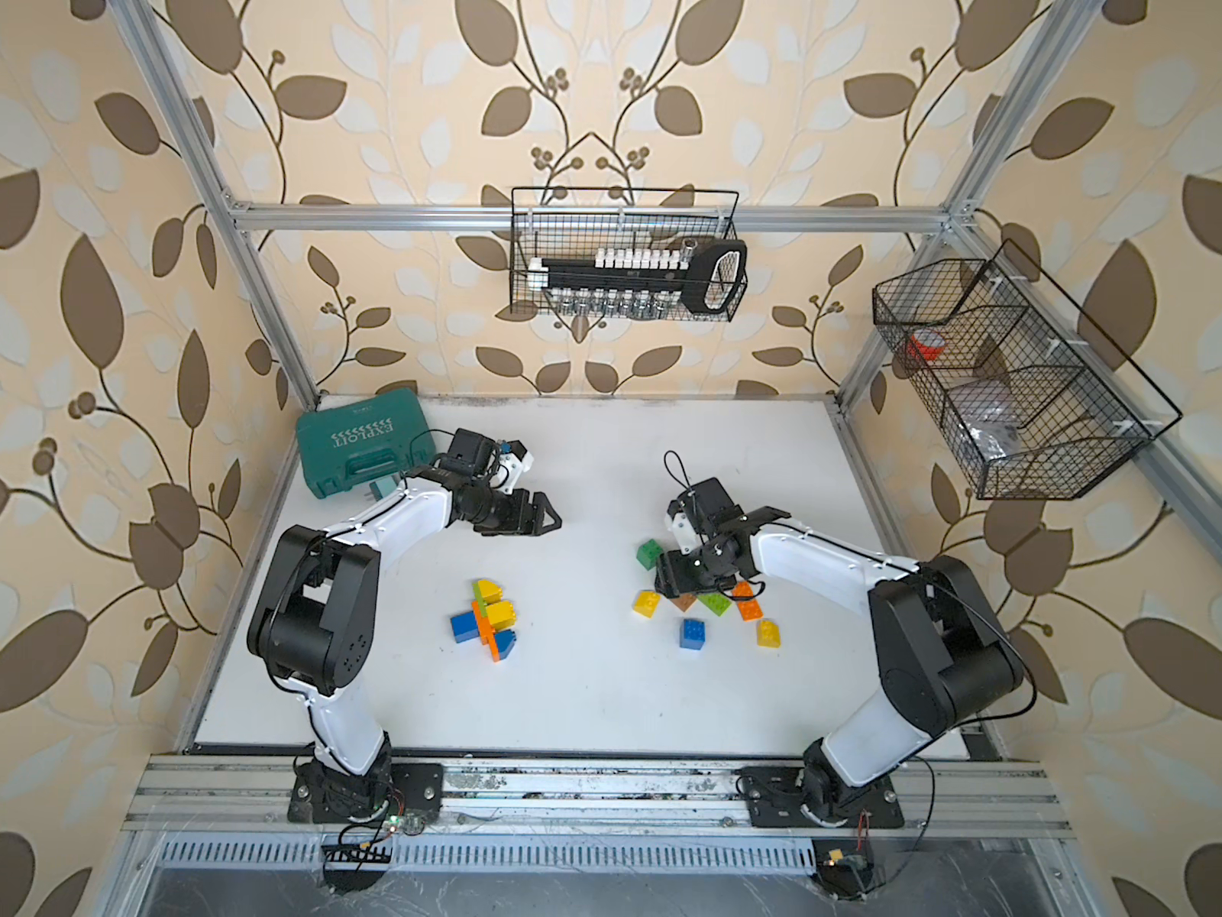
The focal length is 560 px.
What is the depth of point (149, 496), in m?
0.777
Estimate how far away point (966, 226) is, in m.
0.898
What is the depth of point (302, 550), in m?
0.502
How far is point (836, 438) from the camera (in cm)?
116.5
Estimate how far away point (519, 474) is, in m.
0.865
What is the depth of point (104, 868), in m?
0.706
